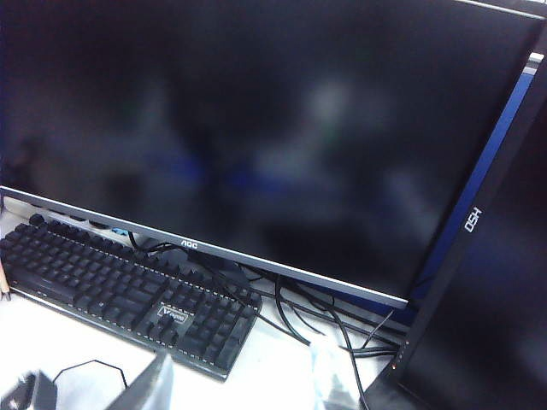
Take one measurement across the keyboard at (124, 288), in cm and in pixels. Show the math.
True span ≈ 13.6 cm
Endpoints: (106, 330), (140, 252)
Span in pixels = √((140 - 106)² + (330 - 252)²) = 85 px
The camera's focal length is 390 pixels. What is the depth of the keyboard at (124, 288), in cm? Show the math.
Depth = focal length · true span / span in pixels = 390 · 13.6 / 85 = 62.4 cm
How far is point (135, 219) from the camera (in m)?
0.553
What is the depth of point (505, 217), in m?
0.385
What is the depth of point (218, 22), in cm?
40.5
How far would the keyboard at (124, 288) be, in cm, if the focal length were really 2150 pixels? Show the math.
Depth = focal length · true span / span in pixels = 2150 · 13.6 / 85 = 344.0 cm
